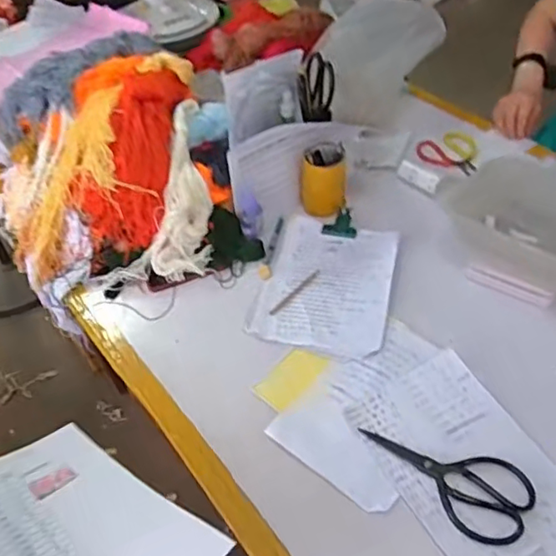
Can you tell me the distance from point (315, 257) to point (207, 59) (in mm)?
700

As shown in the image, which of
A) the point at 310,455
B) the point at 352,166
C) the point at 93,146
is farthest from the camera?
the point at 352,166

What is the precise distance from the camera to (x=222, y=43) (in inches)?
58.98

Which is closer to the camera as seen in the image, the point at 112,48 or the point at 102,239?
the point at 102,239

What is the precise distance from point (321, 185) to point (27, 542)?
2.771 ft

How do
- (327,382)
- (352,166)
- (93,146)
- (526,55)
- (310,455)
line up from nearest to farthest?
(310,455)
(327,382)
(93,146)
(352,166)
(526,55)

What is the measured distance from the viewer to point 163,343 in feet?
3.290

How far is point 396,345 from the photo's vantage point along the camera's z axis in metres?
0.969

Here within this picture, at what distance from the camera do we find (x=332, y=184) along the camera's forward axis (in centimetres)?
118.3

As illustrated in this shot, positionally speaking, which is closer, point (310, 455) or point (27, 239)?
point (310, 455)

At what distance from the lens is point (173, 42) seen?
158.7 cm

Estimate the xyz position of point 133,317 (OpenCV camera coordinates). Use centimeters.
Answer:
(-26.8, 7.4, 105.2)

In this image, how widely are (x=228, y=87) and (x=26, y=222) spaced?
47.5 centimetres

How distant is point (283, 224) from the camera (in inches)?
46.69

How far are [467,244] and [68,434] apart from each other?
30.68 inches

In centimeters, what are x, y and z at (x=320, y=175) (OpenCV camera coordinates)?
(8.2, -20.2, 116.9)

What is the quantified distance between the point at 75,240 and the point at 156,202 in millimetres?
190

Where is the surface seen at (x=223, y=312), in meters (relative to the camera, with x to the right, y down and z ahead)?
(-0.100, 0.064, 1.032)

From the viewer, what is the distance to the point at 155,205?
1093 millimetres

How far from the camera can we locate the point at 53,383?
5.638 ft

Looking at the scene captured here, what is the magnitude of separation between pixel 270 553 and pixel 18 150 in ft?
3.197

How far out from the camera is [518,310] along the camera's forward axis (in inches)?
39.37
